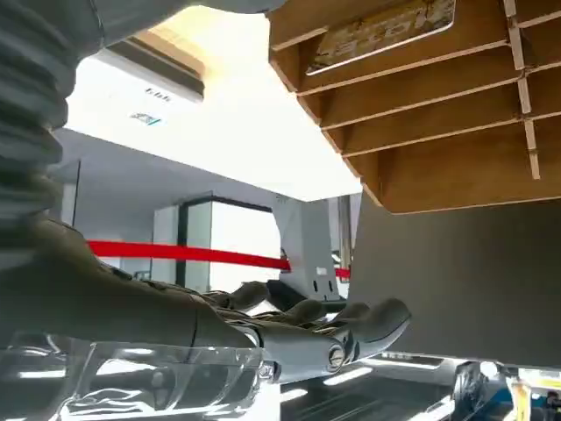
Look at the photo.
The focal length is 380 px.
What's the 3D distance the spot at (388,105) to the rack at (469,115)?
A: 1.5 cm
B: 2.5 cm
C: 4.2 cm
C
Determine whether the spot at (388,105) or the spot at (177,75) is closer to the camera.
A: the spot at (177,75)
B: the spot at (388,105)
B
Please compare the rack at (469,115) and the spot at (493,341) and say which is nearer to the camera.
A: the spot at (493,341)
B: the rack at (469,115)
B
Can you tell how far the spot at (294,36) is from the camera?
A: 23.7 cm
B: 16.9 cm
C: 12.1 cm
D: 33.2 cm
B
